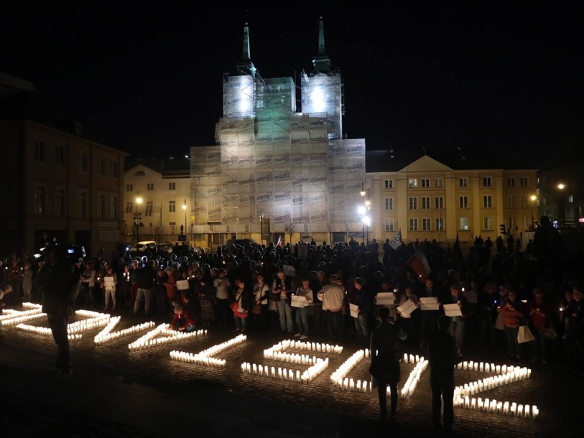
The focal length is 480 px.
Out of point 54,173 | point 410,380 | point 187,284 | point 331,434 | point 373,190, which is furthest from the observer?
point 373,190

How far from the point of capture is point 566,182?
39.1 metres

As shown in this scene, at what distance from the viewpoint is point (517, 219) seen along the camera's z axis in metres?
59.9

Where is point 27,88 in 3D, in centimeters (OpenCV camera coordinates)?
(-2591, -1278, 4711)

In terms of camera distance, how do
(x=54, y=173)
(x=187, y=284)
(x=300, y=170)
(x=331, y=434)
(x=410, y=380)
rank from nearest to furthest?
(x=331, y=434)
(x=410, y=380)
(x=187, y=284)
(x=54, y=173)
(x=300, y=170)

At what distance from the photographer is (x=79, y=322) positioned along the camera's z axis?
13.4 metres

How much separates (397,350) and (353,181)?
1527 inches

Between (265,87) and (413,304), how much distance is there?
38.9 meters

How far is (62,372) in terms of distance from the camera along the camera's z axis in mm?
7890

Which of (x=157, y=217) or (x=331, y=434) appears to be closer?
(x=331, y=434)

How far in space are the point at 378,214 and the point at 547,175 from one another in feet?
83.9

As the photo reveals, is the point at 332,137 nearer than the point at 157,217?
Yes

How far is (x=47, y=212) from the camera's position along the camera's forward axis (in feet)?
109

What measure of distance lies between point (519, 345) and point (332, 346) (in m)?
4.08

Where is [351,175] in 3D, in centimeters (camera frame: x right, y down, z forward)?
(565, -412, 4523)

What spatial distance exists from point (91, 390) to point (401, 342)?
7233mm

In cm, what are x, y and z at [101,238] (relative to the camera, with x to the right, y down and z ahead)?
(-1535, 159, 3870)

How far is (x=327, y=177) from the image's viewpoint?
4463 cm

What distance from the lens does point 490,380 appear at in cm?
859

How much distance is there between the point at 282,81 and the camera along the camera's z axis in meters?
46.3

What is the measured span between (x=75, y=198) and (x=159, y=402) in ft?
109

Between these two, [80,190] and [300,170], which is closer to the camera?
[80,190]

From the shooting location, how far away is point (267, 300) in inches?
513
